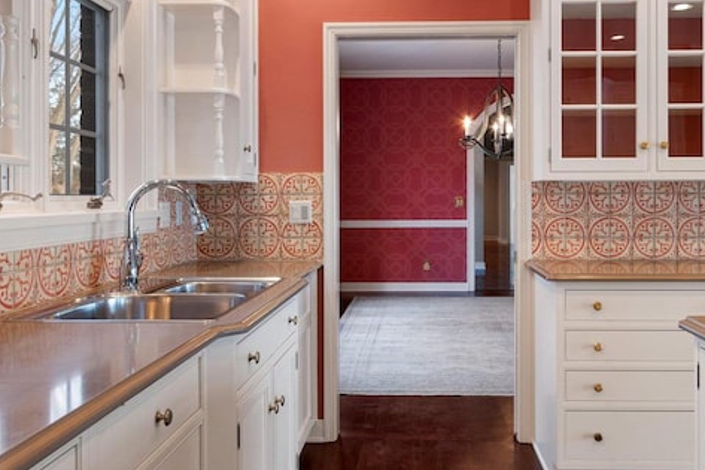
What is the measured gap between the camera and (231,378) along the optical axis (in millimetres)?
1651

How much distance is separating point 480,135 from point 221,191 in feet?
12.0

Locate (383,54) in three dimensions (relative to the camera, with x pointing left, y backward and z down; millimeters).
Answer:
(-335, -6468, -1914)

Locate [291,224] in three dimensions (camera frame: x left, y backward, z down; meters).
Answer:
(0.30, -3.14, -0.05)

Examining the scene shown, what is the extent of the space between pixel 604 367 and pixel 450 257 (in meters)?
4.96

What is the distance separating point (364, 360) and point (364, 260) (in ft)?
9.99

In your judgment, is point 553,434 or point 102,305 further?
point 553,434

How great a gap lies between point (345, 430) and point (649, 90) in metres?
2.21

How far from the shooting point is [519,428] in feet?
9.93

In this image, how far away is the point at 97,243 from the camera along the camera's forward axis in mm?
2209

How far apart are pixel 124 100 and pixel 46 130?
1.80 feet

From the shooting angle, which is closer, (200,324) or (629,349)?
(200,324)

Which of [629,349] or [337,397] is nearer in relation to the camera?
[629,349]

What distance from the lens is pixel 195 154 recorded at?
2.74 metres

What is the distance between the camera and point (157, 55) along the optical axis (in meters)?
2.60

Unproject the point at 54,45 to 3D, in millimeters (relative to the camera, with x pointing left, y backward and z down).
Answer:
(998, -2138, -638)

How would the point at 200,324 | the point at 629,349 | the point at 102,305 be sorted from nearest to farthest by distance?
the point at 200,324, the point at 102,305, the point at 629,349

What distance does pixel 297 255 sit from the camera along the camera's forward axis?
124 inches

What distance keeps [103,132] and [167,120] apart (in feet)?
1.01

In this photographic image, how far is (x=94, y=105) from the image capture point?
242 centimetres

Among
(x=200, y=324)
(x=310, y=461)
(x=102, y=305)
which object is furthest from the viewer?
(x=310, y=461)

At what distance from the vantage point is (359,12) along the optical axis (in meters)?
3.05

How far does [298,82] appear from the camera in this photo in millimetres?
3093
